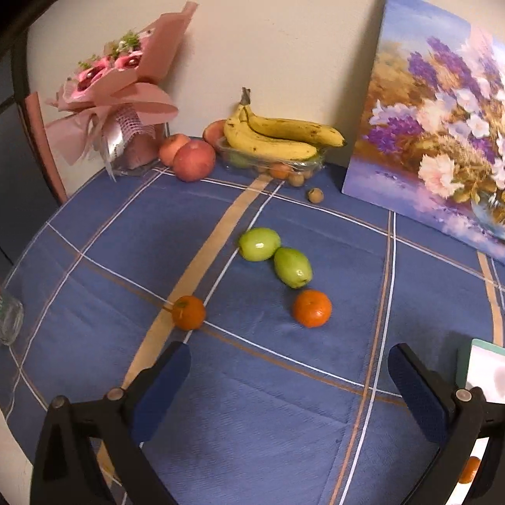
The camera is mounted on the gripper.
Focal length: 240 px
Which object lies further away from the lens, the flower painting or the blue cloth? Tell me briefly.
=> Looks like the flower painting.
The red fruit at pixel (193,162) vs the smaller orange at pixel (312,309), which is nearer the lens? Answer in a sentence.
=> The smaller orange is nearer.
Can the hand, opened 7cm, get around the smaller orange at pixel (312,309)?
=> yes
